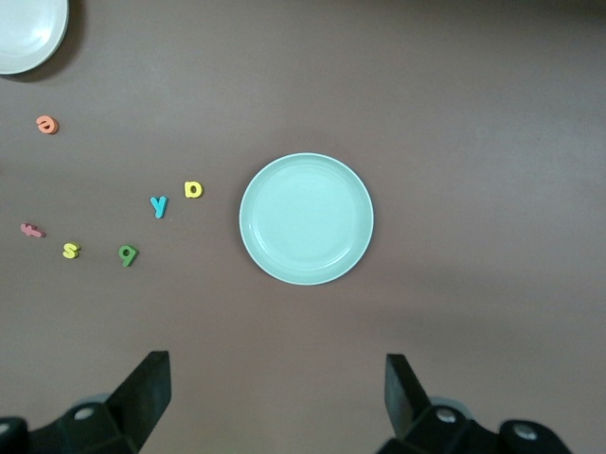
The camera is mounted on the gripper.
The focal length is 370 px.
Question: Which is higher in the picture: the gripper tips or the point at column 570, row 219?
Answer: The point at column 570, row 219 is higher in the picture.

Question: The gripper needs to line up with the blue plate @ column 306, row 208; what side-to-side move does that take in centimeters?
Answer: It comes to 1.6 centimeters to the right.

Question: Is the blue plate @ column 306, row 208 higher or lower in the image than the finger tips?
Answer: In the image, the blue plate @ column 306, row 208 appears higher than the finger tips.

